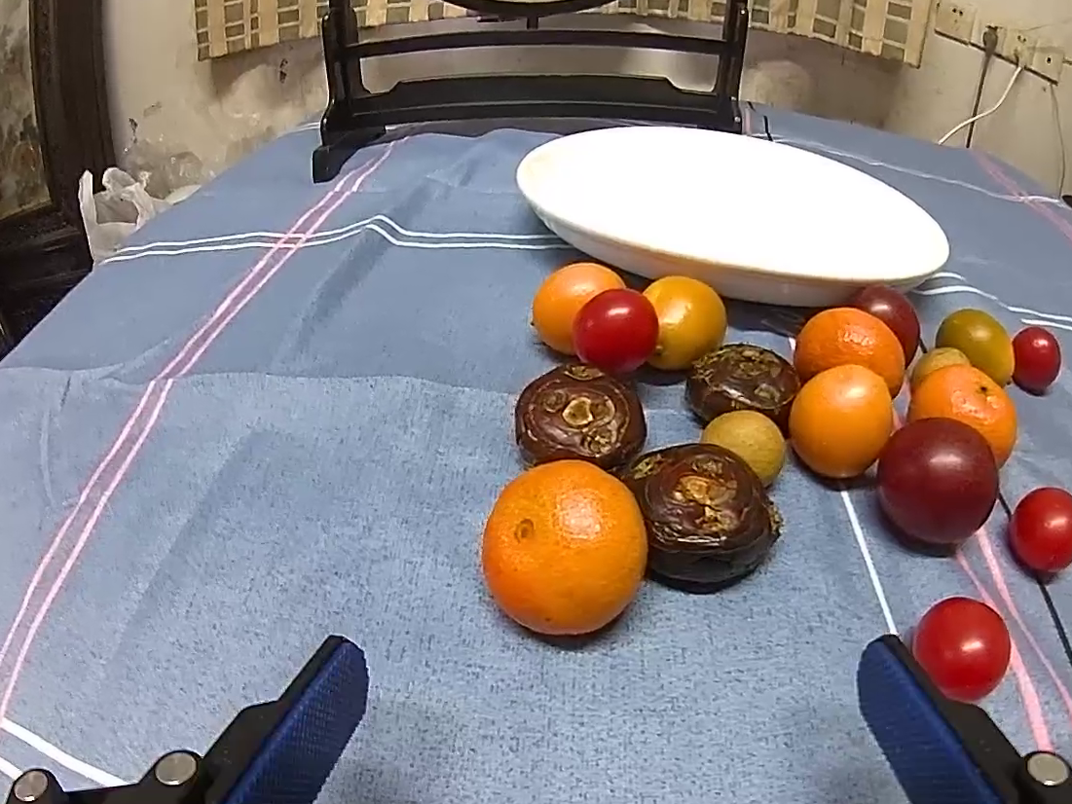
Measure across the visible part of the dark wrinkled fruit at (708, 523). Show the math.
Physical size ≈ 4.1 cm
Opposite edges: (685, 445), (726, 583)
Size in pixels = √((726 - 685)² + (583 - 445)²) = 144 px
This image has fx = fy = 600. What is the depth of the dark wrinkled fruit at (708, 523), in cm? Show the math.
Distance = focal length · physical size / size in pixels = 600 · 4.1 / 144 = 17.1 cm
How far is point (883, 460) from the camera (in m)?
0.18
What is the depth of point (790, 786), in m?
0.12
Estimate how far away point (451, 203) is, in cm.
34.7
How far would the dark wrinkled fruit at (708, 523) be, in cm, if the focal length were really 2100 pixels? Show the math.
Distance = focal length · physical size / size in pixels = 2100 · 4.1 / 144 = 59.8 cm
